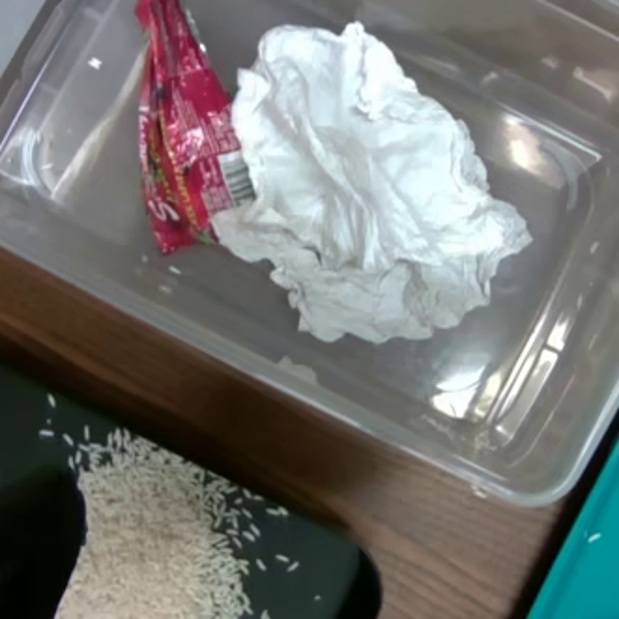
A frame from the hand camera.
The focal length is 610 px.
If the camera had to face the red wrapper squarely, which way would it rotate, left or right? Return JSON.
Answer:
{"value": "left"}
To tow the red wrapper farther from the white tissue, which way should the robot drag it, right or left? Return JSON.
Answer:
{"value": "left"}
